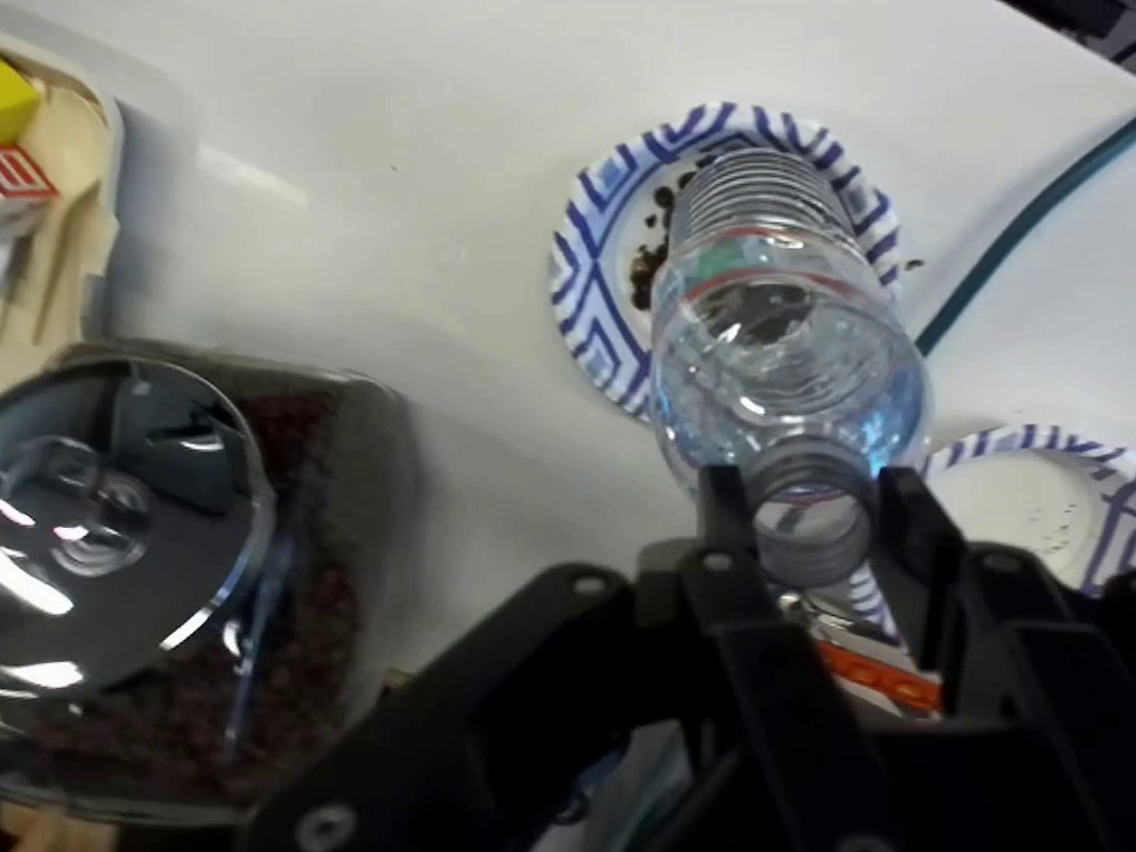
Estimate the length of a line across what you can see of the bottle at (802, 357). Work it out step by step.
Actual size ≈ 6.1 cm
Endpoints: (658, 433), (894, 309)
Size in the image = sqrt((894 - 658)^2 + (433 - 309)^2) = 267 px
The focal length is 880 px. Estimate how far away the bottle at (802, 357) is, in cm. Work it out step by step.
Distance = focal length * actual size / size in the image = 880 * 6.1 / 267 = 20.1 cm
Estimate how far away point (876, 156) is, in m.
0.38
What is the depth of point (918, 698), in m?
0.50
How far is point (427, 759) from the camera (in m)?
0.09
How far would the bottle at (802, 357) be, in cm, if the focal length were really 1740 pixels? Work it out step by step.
Distance = focal length * actual size / size in the image = 1740 * 6.1 / 267 = 39.8 cm
